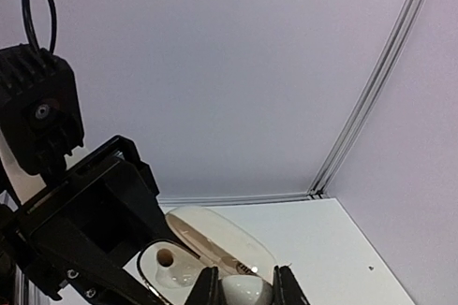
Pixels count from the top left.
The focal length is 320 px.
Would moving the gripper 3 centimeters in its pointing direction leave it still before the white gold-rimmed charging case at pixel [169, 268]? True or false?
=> False
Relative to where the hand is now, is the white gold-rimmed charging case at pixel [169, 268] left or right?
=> Left, that's it.
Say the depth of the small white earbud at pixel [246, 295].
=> Close to 8.0 centimeters.
